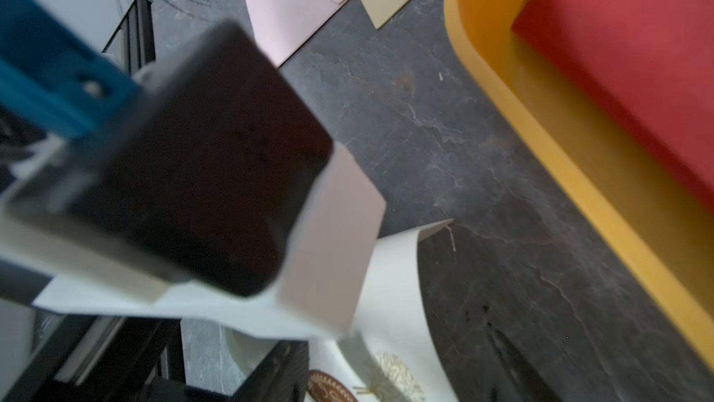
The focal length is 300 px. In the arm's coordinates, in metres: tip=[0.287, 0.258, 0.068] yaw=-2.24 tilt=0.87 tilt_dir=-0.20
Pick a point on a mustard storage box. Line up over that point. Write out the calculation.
Mustard storage box: at (573, 188)
Spot straight below the gripper: (455, 319)
Offset right in the image ≈ 0.056 m
Offset up in the image ≈ 0.042 m
Image right, in the arm's axes = (cos(yaw), sin(yaw)) = (cos(-2.24), sin(-2.24)) = (-0.620, -0.784)
Image up, in the arm's axes = (-sin(yaw), cos(yaw)) = (0.784, -0.620)
Move = offset right * image right + offset up * image up = 0.056 * (-0.620, -0.784) + 0.042 * (0.784, -0.620) = (-0.002, -0.070) m
Goal = tip + move = (0.287, 0.258) + (-0.002, -0.070) = (0.285, 0.188) m
Distance to move = sqrt((-0.002)^2 + (-0.070)^2) = 0.070 m
Lined up before the move (within 0.02 m)? 0.070 >= 0.02, so no
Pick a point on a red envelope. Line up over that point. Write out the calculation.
Red envelope: at (687, 51)
Spot straight below the gripper: (455, 319)
Offset right in the image ≈ 0.097 m
Offset up in the image ≈ 0.090 m
Image right, in the arm's axes = (cos(yaw), sin(yaw)) = (cos(-2.24), sin(-2.24)) = (-0.620, -0.784)
Image up, in the arm's axes = (-sin(yaw), cos(yaw)) = (0.784, -0.620)
Move = offset right * image right + offset up * image up = 0.097 * (-0.620, -0.784) + 0.090 * (0.784, -0.620) = (0.010, -0.132) m
Goal = tip + move = (0.287, 0.258) + (0.010, -0.132) = (0.297, 0.126) m
Distance to move = sqrt(0.010^2 + (-0.132)^2) = 0.132 m
Lined up before the move (within 0.02 m)? 0.132 >= 0.02, so no
